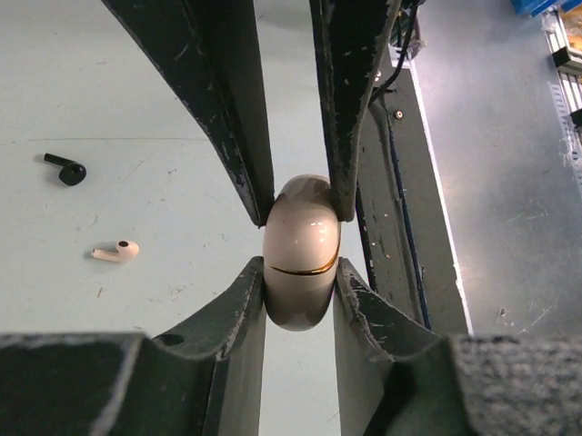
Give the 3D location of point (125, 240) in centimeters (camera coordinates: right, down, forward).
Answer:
(-12.6, 1.7, 30.4)

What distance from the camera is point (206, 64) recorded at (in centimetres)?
8.4

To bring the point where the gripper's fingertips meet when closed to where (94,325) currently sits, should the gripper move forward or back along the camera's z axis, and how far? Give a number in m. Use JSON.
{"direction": "forward", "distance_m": 0.132}

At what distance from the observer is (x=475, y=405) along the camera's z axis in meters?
0.033

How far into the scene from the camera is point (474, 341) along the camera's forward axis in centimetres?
3.3

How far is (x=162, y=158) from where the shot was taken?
0.332 metres

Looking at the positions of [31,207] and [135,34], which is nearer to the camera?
[135,34]

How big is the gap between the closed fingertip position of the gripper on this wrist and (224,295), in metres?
0.047

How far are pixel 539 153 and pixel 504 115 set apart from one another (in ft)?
0.296

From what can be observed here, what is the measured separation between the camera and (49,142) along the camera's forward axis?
0.297m

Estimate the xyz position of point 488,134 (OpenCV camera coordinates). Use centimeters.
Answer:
(28.4, -11.9, 54.7)

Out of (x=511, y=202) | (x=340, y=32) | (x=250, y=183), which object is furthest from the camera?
(x=511, y=202)

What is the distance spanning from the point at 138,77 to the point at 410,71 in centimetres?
33.3

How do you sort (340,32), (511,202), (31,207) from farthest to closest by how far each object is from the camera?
(511,202)
(31,207)
(340,32)

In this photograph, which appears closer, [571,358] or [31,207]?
[571,358]

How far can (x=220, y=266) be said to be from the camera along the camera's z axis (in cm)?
33.2

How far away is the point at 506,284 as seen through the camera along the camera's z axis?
1.596 ft

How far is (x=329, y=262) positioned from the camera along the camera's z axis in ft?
0.375

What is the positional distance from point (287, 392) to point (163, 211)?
0.184 metres

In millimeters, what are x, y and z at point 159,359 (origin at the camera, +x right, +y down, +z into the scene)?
(-14, 15, 42)

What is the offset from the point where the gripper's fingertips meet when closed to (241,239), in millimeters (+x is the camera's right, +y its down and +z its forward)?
(-48, 0, 197)

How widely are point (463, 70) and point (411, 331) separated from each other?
0.579 meters

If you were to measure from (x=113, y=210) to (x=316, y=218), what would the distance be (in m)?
0.240

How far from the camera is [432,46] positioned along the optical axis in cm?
53.6

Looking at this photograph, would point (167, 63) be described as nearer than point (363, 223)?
Yes

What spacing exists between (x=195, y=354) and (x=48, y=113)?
304mm

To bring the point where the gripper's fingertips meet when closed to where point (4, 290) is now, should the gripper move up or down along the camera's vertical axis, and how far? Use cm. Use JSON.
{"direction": "down", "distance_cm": 2.8}
